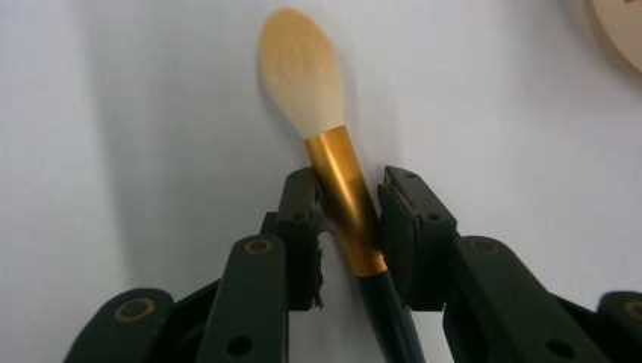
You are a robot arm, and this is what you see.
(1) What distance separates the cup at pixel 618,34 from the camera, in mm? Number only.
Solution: 98
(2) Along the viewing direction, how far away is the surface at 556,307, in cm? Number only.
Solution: 5.0
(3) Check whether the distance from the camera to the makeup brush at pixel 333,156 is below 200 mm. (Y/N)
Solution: Y
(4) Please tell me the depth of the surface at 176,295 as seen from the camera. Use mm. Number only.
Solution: 111
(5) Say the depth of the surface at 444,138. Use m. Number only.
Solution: 0.109
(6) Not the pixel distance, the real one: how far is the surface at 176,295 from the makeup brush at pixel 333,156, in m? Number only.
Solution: 0.074
